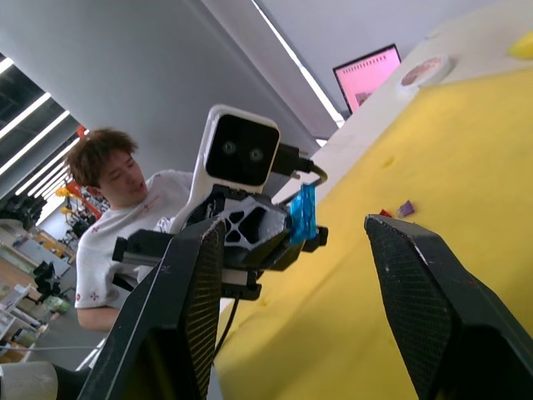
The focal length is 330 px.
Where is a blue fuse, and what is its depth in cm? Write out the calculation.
Pixel: (302, 208)
Endpoints: (302, 186), (303, 241)
Span in pixels = √((303 - 302)² + (241 - 186)²) = 55 px
Actual span ≈ 1.9 cm
Distance = focal length × actual span / span in pixels = 330 × 1.9 / 55 = 11.4 cm
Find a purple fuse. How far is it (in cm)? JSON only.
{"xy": [405, 210], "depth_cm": 36.4}
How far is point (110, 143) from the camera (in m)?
0.95
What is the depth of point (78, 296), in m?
0.96
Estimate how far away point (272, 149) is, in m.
0.21
